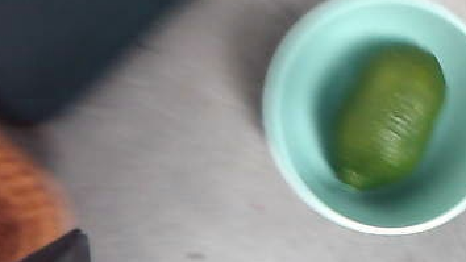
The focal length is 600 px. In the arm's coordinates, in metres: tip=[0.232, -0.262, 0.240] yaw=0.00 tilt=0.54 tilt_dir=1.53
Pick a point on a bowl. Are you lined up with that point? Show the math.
Bowl: at (299, 158)
Spot straight below the gripper: (288, 222)
Error right in the image ≈ 0.005 m
Error up in the image ≈ 0.034 m
Image right, in the arm's axes = (cos(yaw), sin(yaw)) = (cos(0.00), sin(0.00)) = (1.000, 0.000)
Image up, in the arm's axes = (-sin(yaw), cos(yaw)) = (0.000, 1.000)
Move = error right * image right + error up * image up = 0.005 * (1.000, 0.000) + 0.034 * (0.000, 1.000) = (0.005, 0.034) m
New position = tip + move = (0.232, -0.262) + (0.005, 0.034) = (0.237, -0.228) m
Length of the move = sqrt(0.005^2 + 0.034^2) = 0.034 m
Lined up (within 0.02 m)? 0.034 >= 0.02, so no
